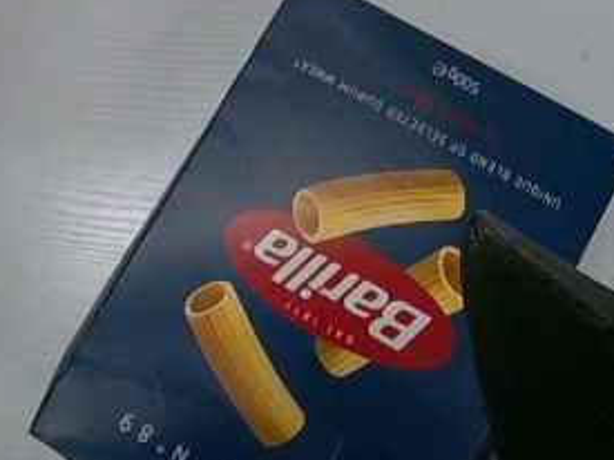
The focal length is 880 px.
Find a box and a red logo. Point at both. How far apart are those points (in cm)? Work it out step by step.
Box: pixel (264, 387), depth ≈ 29.9 cm
Red logo: pixel (338, 286), depth ≈ 30.2 cm
Offset across the image ≈ 4.2 cm
Depth offset = 30.2 - 29.9 = 0.3 cm
Straight-line distance = sqrt(offset across the image^2 + depth offset^2) = sqrt(4.2^2 + 0.3^2) = 4.2 cm
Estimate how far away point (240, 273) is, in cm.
30.4
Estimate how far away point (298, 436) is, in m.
0.298
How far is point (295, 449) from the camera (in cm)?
29.7
